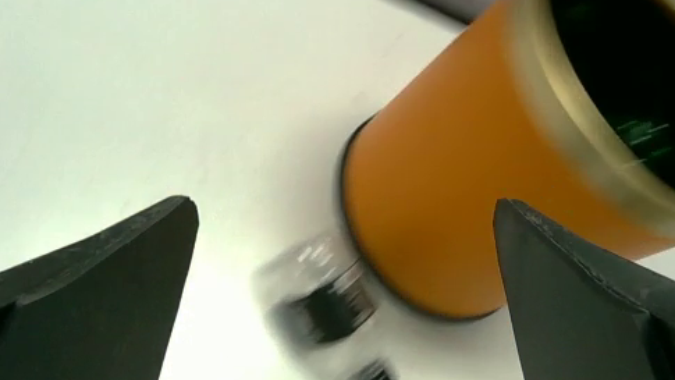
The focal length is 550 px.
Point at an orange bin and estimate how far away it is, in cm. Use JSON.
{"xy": [633, 121], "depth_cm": 44.8}
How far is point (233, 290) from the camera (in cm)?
42.5
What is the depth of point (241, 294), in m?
0.426
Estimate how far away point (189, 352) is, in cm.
39.2
